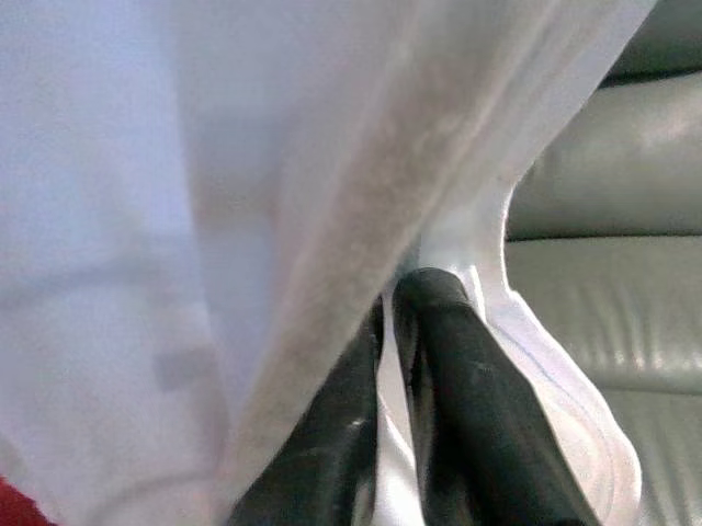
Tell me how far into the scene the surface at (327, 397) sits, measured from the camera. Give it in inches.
2.4 inches.
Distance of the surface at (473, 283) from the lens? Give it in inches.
4.5 inches.
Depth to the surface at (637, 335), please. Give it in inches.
20.3 inches.
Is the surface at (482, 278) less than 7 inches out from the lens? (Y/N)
Y.
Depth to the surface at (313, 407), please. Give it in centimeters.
6.1 centimeters.
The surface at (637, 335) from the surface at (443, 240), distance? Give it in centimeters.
53.0 centimeters.
